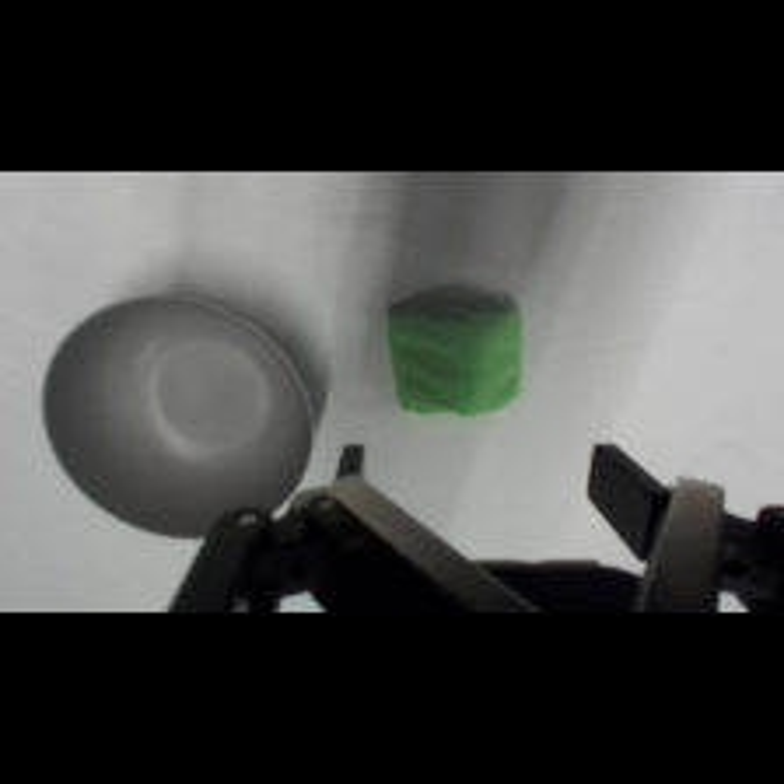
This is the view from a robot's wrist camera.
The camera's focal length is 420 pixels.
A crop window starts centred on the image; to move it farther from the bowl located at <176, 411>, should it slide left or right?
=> right
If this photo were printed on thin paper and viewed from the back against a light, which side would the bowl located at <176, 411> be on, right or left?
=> right
